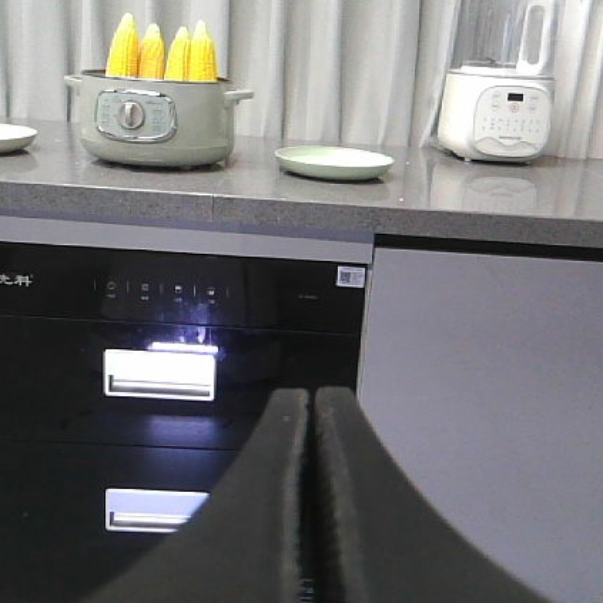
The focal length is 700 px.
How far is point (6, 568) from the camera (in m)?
1.163
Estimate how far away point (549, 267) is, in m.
0.996
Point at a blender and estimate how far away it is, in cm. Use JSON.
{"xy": [496, 97], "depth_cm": 133.6}
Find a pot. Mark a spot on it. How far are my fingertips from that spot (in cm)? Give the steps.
Where the fingertips would meet: at (315, 440), depth ≈ 12.0 cm
Pot: at (136, 121), depth ≈ 102.7 cm
Forward = object depth - fingertip depth = 102.7 - 12.0 = 90.7 cm
Right of the fingertips ≈ -26.0 cm
Down from the fingertips ≈ -23.8 cm
Straight-line distance = sqrt(forward^2 + right^2 + down^2) = sqrt(90.7^2 + (-26.0)^2 + (-23.8)^2) = 97.3 cm
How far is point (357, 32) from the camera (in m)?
1.510
